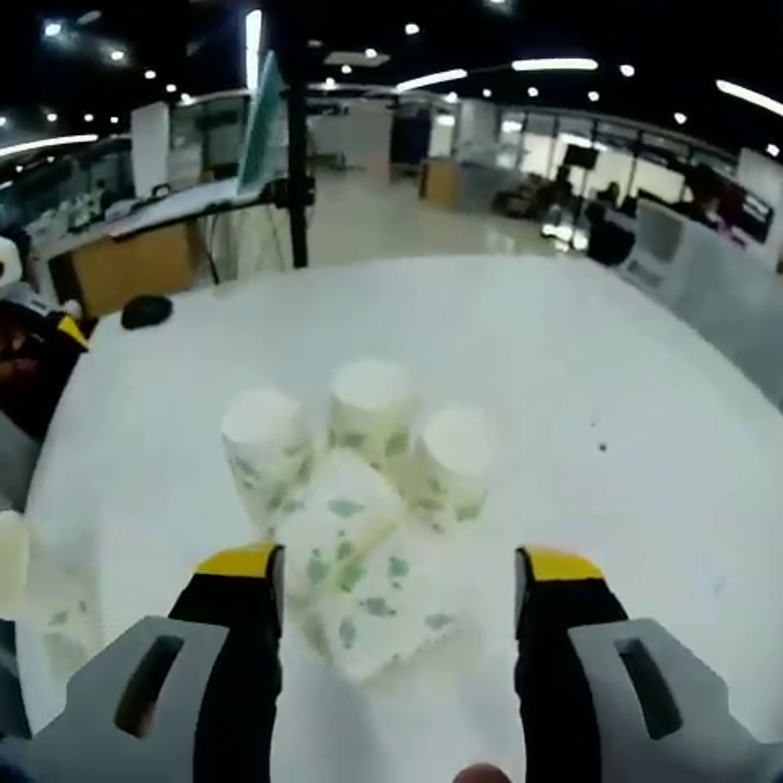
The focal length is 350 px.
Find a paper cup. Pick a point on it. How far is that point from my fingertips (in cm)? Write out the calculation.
Where the fingertips would meet: pixel (424, 538), depth ≈ 12.8 cm
Paper cup: pixel (372, 392), depth ≈ 22.1 cm
Ahead = object depth - fingertip depth = 22.1 - 12.8 = 9.3 cm
Right of the fingertips ≈ -2.6 cm
Down from the fingertips ≈ -5.8 cm
Distance = sqrt(ahead^2 + right^2 + down^2) = sqrt(9.3^2 + (-2.6)^2 + (-5.8)^2) = 11.3 cm
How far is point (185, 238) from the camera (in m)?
1.390
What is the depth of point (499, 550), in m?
0.227
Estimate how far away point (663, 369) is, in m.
0.440
